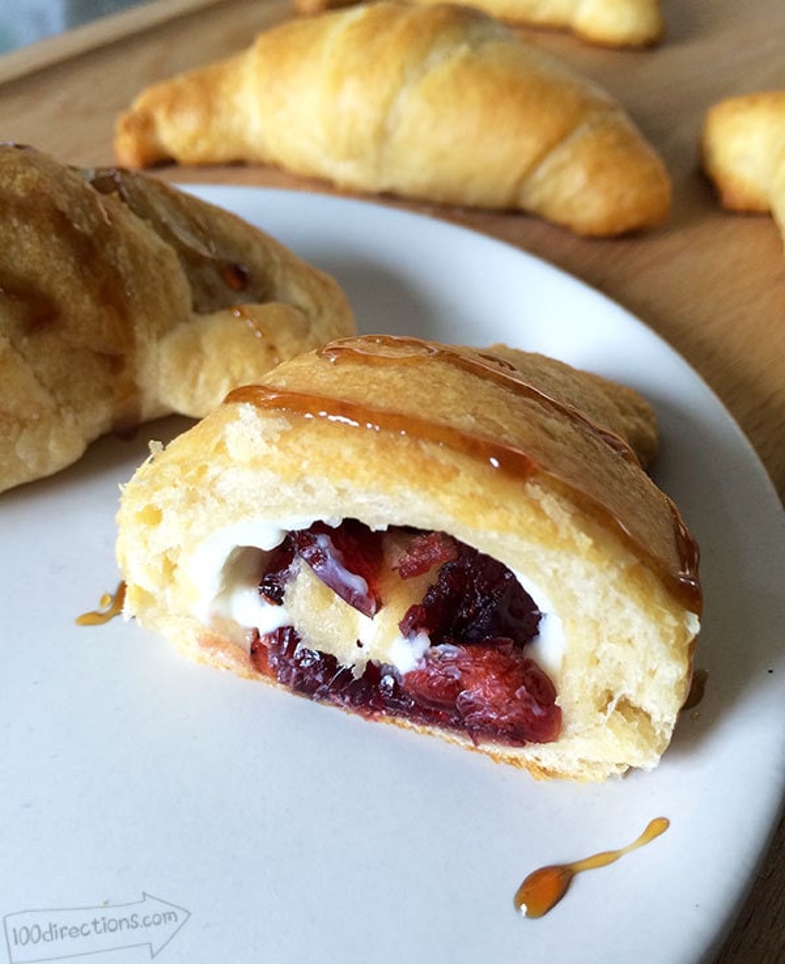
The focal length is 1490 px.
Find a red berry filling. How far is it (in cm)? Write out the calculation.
Location: (450, 619)
Edges: (267, 572), (555, 695)
Apparent size = √((555 − 267)² + (695 − 572)²) = 313 px
Physical size ≈ 3.0 cm
Distance = focal length × physical size / apparent size = 1490 × 3.0 / 313 = 14.3 cm
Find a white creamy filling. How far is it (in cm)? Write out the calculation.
Location: (374, 636)
Edges: (189, 568), (563, 657)
Apparent size = √((563 − 189)² + (657 − 568)²) = 384 px
Physical size ≈ 3.8 cm
Distance = focal length × physical size / apparent size = 1490 × 3.8 / 384 = 14.7 cm
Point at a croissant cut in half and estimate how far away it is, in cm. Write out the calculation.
Location: (428, 552)
Edges: (134, 478), (695, 619)
Apparent size = √((695 − 134)² + (619 − 478)²) = 578 px
Physical size ≈ 5.4 cm
Distance = focal length × physical size / apparent size = 1490 × 5.4 / 578 = 13.9 cm
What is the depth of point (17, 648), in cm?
15.2
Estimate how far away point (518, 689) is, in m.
0.140
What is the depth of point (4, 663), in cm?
15.0
